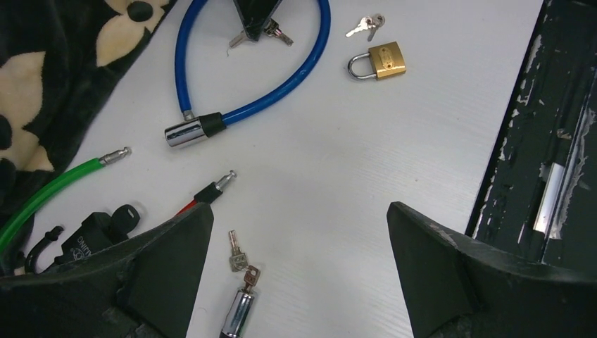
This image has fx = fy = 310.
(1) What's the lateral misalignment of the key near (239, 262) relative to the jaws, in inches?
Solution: 2.4 in left
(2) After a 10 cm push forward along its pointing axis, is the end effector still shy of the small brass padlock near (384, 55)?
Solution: Yes
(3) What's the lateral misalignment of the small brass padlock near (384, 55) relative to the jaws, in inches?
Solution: 3.5 in right
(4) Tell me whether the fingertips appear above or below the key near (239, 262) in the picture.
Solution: Above
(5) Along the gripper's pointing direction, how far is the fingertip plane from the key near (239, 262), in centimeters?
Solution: ~3.9 cm
